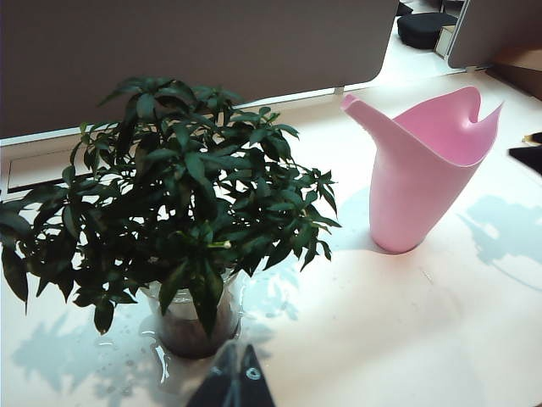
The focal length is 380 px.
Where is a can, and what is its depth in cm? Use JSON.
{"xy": [423, 170], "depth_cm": 44.3}
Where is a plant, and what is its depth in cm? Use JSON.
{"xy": [179, 204], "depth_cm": 22.8}
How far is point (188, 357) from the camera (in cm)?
45.5
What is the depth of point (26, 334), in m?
0.47
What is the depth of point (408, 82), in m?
0.99
